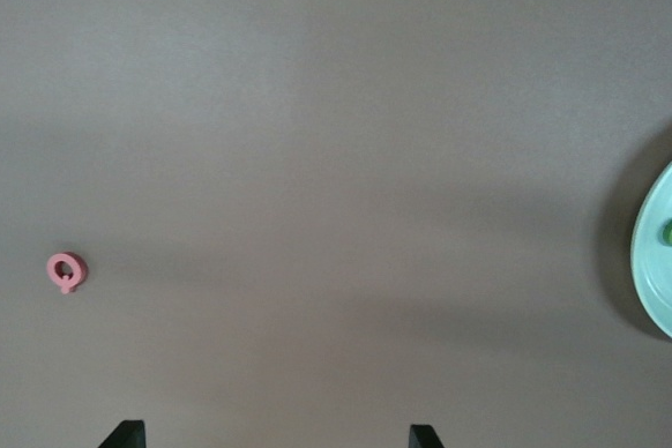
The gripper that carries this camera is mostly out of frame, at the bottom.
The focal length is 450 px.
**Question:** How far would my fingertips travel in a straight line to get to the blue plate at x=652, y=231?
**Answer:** The gap is 334 mm.

